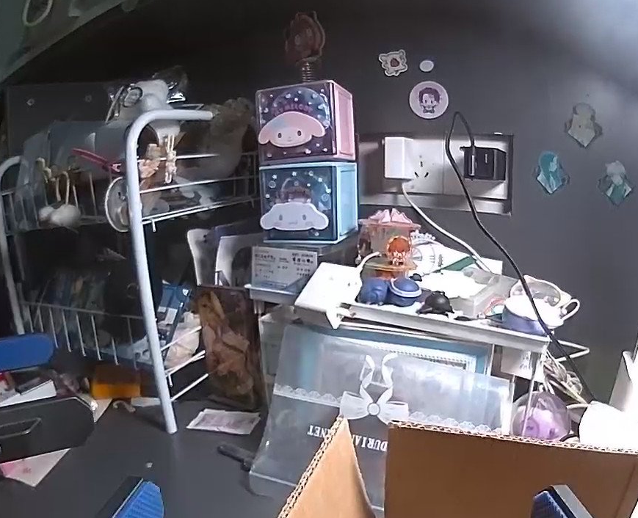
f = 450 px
Measure how far the point at <152, 270> and the open cardboard box seen at <454, 517> are from each other.
A. 77.7 inches
B. 163.6 inches
C. 17.5 inches
D. 36.9 inches
C.
Measure how far the point at <608, 221> and the point at <386, 176> are from each other.
A. 21.0 inches
B. 5.8 inches
C. 3.1 inches
D. 11.1 inches
D.
Measure how far the point at <236, 202> and the point at <429, 463> are from each other.
A. 19.2 inches
B. 12.6 inches
A.
Measure how far the point at <416, 355> and the point at <138, 293> are from each other.
A. 20.8 inches
B. 12.7 inches
C. 7.7 inches
B.
In this photo, does the open cardboard box seen at <454, 517> lie less than 6 inches from the point the shot was taken from?
A. No
B. Yes
A.
